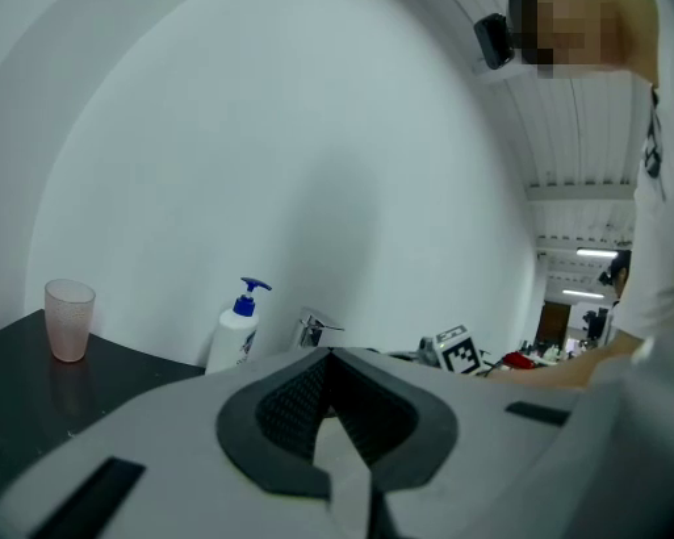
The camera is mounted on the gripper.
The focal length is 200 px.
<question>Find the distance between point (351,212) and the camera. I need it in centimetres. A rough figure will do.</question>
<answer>45</answer>
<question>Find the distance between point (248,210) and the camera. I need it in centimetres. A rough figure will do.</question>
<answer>34</answer>
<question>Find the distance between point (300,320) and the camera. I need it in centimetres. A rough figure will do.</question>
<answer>38</answer>
